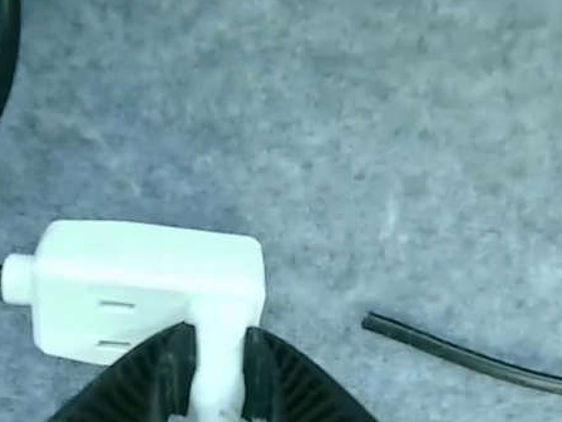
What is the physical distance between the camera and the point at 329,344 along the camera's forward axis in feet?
0.362

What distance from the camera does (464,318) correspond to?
111mm

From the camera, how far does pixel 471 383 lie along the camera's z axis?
11.5 cm

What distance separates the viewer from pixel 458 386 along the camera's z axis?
4.52 inches

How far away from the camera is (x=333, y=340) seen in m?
0.110

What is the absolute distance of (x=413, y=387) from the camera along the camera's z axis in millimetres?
115
